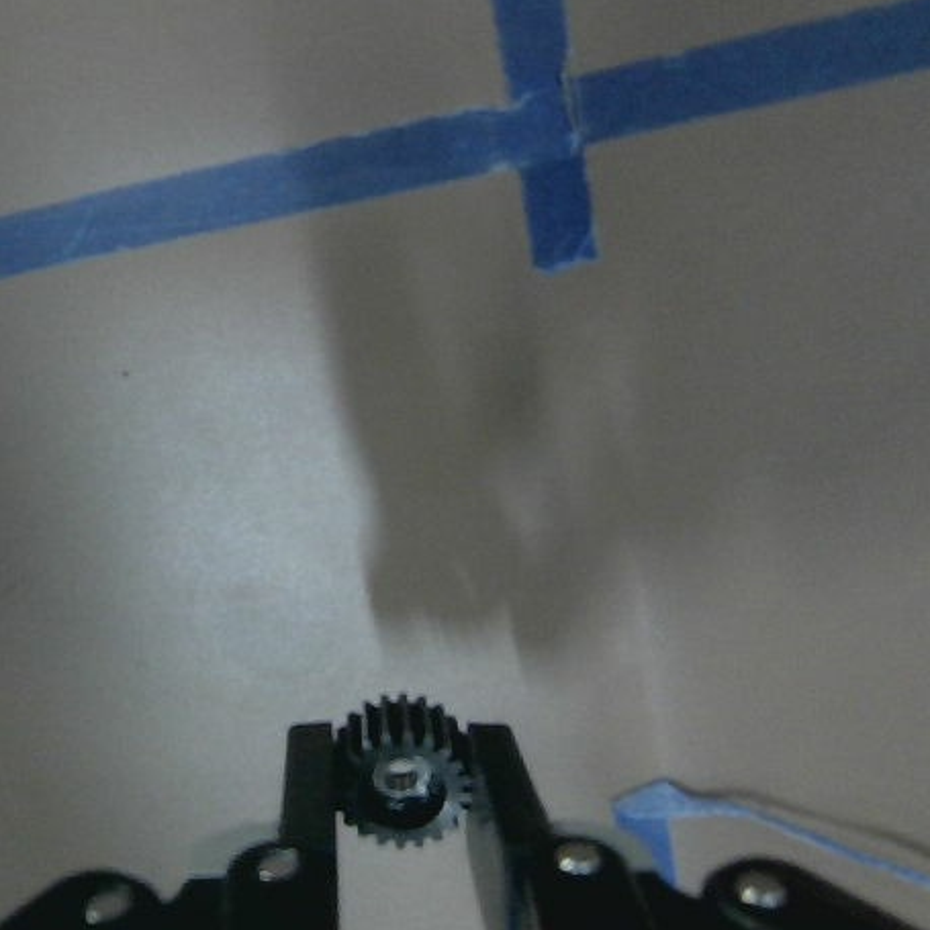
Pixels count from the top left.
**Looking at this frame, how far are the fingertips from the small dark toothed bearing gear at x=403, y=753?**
about 18 millimetres

